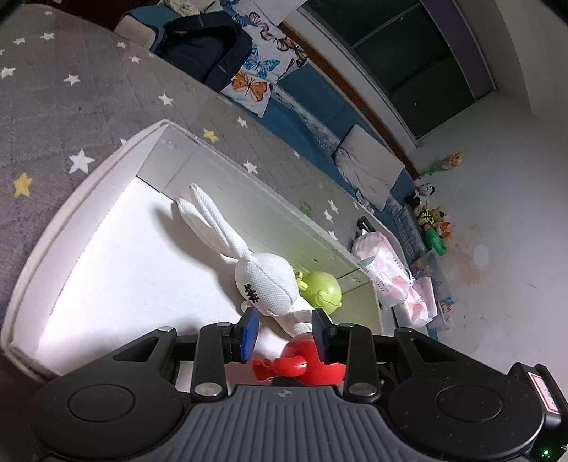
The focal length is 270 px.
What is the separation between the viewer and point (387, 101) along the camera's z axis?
2.091 m

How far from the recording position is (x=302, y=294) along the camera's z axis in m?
0.247

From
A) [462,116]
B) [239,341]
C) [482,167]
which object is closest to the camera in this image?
[239,341]

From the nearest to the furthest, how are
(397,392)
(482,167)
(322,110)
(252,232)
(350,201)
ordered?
(397,392) → (252,232) → (350,201) → (322,110) → (482,167)

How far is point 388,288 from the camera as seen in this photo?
1.336 ft

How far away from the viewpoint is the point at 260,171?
1.180 feet

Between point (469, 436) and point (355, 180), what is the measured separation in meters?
1.882

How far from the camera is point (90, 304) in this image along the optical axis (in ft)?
0.414

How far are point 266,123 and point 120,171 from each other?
50.52 inches

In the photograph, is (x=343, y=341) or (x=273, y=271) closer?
(x=343, y=341)

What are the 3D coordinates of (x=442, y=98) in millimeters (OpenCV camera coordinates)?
(1641, -1579, 2073)

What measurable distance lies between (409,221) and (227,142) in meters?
2.079

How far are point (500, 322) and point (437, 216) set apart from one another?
3.552 ft

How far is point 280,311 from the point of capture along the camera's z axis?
0.211 metres

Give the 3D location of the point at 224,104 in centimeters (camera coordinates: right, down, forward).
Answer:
(-10.3, -23.6, 37.8)

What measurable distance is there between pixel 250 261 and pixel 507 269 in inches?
84.23

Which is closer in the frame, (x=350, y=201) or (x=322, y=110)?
(x=350, y=201)

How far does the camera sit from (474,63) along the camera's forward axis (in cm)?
163.4

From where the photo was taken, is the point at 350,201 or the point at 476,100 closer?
the point at 350,201

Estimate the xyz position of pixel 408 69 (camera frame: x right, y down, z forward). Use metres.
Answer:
(1.180, -1.725, 1.892)

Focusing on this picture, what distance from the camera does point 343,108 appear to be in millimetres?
1627

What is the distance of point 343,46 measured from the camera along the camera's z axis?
1723mm

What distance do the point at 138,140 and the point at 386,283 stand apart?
39.4 centimetres
